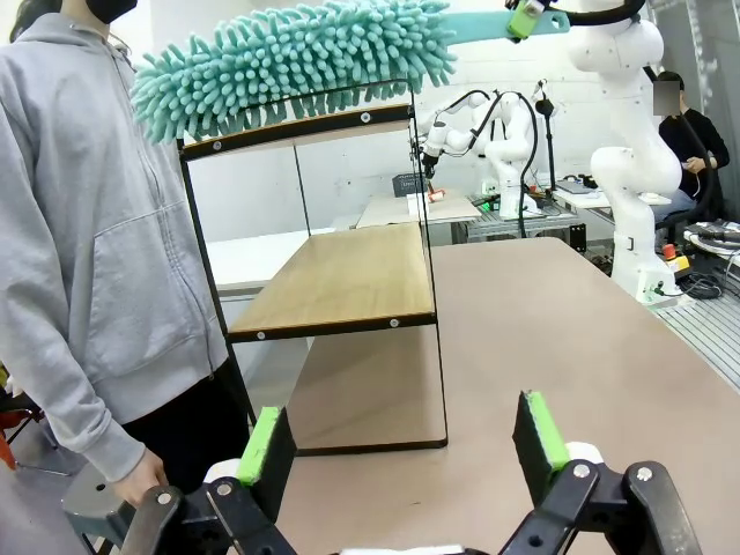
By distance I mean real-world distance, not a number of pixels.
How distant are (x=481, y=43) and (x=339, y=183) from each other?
1810 mm

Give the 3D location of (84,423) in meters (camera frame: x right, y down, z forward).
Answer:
(-0.319, 0.156, 0.374)

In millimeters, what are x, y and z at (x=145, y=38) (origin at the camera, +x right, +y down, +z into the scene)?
(-1089, -1183, 1573)

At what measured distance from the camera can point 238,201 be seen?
2700 millimetres

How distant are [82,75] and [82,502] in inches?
38.35

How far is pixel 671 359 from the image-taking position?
0.483 metres

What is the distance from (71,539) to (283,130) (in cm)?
175.0

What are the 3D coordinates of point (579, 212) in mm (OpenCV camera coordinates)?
(1083, -373, 1976)

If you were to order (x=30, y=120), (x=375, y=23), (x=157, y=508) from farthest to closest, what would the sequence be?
(x=30, y=120), (x=375, y=23), (x=157, y=508)

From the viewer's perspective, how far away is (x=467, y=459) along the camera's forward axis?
0.398 metres

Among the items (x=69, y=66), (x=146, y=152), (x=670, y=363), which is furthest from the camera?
(x=146, y=152)

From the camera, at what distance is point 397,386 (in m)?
0.548

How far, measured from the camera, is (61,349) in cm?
37.4

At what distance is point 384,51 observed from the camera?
29.8cm

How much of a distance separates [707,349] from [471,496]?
709mm

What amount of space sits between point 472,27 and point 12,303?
0.531 metres

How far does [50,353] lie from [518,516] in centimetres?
49.6

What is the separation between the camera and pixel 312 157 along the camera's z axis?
11.667 ft

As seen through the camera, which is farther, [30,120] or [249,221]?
[249,221]

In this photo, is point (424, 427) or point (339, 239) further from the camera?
point (339, 239)

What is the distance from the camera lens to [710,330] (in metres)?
0.748

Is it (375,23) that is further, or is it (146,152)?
(146,152)

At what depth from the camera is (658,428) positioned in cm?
37.1
